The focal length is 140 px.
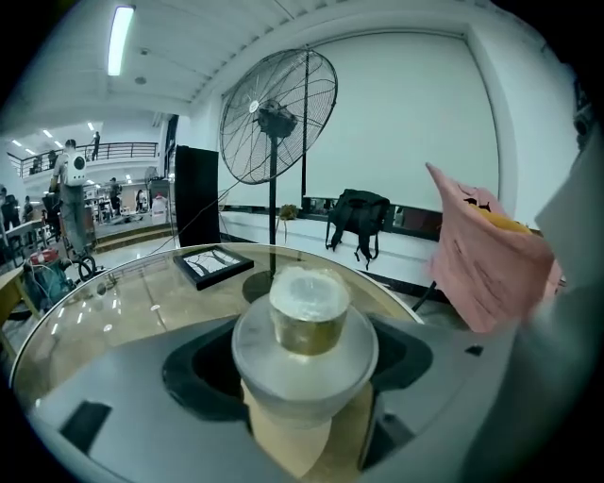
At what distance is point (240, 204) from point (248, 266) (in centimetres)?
203.5

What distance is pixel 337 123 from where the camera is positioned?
3.541 ft

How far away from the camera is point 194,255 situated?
0.877 ft

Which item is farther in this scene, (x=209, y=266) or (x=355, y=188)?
(x=355, y=188)

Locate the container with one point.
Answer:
(307,322)

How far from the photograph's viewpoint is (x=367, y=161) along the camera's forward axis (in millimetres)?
1052

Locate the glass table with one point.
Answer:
(124,303)

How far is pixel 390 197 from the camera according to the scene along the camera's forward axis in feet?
3.385

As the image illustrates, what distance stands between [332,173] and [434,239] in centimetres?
110.6

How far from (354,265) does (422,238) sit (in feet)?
2.217

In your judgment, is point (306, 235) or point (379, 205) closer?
point (379, 205)

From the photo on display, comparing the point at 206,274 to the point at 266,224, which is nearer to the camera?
the point at 206,274

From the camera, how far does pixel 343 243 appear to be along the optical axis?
3.643 feet

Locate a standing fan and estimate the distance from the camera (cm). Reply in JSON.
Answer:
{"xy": [278, 118], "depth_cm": 60.4}

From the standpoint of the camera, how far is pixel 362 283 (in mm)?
247

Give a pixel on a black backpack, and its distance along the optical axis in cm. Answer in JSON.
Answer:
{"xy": [354, 212], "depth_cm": 100.1}

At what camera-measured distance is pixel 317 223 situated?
1.392 meters

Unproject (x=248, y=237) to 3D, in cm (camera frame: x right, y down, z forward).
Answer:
(-67.1, -6.2, 172.8)

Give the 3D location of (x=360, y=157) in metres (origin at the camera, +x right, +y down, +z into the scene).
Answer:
(0.503, -0.738, 1.072)

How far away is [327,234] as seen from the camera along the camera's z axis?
116.5cm

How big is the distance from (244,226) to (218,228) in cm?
41.1
